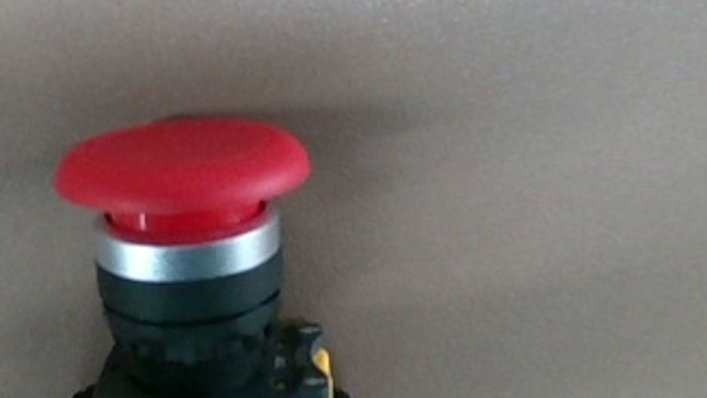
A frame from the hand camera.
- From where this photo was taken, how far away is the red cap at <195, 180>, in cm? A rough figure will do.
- Approx. 12 cm.
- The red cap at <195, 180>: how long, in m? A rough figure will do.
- Approx. 0.04 m.
